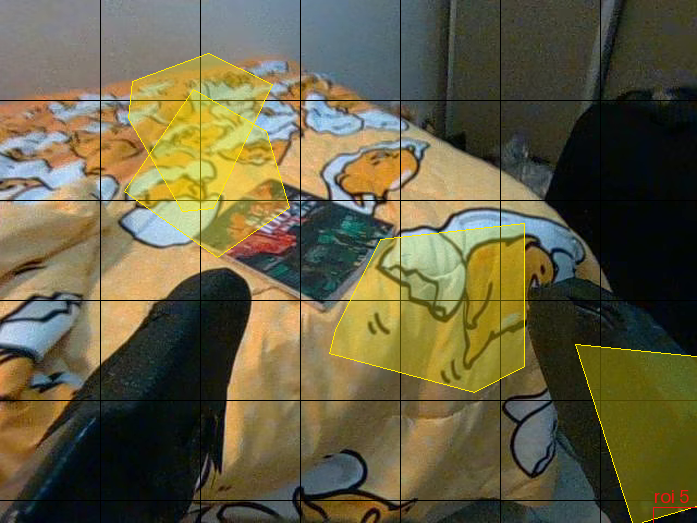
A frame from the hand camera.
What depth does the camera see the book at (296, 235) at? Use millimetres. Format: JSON {"result_mm": 520}
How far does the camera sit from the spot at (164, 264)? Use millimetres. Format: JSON {"result_mm": 502}
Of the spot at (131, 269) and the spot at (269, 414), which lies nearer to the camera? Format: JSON {"result": "spot at (269, 414)"}
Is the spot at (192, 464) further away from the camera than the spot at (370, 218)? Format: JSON {"result": false}
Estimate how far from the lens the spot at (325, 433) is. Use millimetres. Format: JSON {"result_mm": 434}
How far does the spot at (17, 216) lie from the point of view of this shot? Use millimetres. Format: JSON {"result_mm": 429}
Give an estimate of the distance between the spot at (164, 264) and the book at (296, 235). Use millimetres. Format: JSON {"result_mm": 151}
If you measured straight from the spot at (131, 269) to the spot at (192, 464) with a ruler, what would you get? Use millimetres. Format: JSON {"result_mm": 479}
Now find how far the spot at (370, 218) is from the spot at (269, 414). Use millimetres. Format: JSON {"result_mm": 249}
